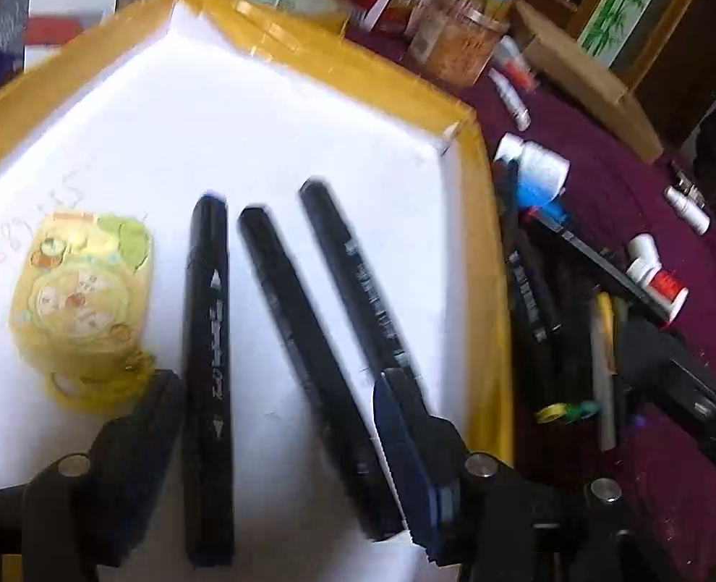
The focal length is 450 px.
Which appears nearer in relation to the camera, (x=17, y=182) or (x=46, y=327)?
(x=46, y=327)

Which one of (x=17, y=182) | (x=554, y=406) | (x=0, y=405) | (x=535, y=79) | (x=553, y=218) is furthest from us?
(x=535, y=79)

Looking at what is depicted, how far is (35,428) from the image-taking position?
110mm

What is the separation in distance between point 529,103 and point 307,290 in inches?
17.47

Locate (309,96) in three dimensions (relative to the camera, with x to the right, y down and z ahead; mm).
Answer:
(-29, -129, 275)

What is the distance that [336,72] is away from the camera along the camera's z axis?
0.282 meters

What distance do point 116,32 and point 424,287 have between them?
21.6cm

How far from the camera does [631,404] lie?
0.254m

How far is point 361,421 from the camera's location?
0.514 feet

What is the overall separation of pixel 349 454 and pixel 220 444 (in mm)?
46

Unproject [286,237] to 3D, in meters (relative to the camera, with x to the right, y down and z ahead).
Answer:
(-0.033, -0.025, 0.203)

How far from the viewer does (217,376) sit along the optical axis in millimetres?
138

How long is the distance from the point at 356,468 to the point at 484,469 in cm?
7.7

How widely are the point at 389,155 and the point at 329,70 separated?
0.243ft

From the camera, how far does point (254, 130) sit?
0.233 meters

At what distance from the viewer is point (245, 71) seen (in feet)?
0.852

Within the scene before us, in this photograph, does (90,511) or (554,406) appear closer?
(90,511)

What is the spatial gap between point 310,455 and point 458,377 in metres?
0.077

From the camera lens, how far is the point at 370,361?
0.179m

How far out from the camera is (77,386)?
12.1 cm

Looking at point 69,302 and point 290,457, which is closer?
point 69,302

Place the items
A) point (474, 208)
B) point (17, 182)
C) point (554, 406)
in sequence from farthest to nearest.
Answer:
point (474, 208) > point (554, 406) > point (17, 182)

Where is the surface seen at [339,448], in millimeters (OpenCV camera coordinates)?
(-5, 55, 151)
